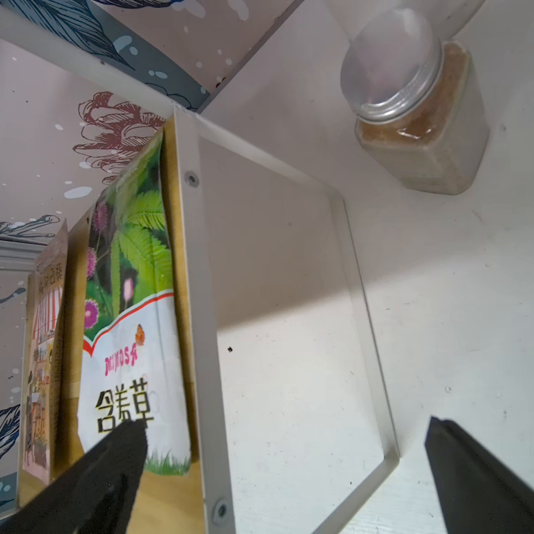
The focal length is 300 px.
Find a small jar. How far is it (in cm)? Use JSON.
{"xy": [409, 84], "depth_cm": 12.5}
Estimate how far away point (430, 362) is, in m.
0.213
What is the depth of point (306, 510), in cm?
26.3
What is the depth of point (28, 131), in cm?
47.9
